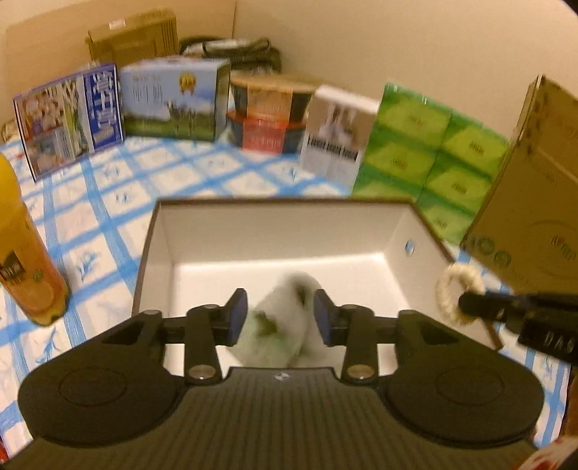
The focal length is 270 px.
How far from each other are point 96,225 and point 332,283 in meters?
0.403

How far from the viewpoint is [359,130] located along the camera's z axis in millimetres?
492

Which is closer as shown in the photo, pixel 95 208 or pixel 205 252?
pixel 205 252

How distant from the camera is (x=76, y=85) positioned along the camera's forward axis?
0.422 m

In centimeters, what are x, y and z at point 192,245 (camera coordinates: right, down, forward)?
(-11.7, 2.2, 34.1)

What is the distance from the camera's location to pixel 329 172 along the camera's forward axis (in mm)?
577

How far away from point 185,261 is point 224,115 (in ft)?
1.503

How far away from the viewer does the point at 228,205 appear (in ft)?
1.005

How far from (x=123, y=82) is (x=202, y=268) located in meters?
0.554

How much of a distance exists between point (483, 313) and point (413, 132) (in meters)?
0.383

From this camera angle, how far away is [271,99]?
0.556 meters

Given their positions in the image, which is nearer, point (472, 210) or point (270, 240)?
point (270, 240)

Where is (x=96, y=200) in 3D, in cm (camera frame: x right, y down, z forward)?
(-36.0, -5.5, 43.6)

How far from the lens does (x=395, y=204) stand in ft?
1.175

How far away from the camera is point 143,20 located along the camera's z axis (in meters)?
0.831

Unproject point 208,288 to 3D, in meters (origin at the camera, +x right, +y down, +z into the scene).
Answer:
(-0.097, 0.079, 0.344)

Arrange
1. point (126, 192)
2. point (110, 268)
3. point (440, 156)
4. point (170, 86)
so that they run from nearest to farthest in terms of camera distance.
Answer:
point (110, 268), point (440, 156), point (126, 192), point (170, 86)

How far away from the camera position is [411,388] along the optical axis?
49mm

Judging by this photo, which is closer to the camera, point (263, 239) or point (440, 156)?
point (263, 239)

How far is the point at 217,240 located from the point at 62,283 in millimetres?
237

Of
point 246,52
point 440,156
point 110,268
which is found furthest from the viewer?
point 246,52

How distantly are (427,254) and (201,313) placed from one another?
1.069ft

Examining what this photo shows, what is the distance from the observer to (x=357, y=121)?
0.484 metres
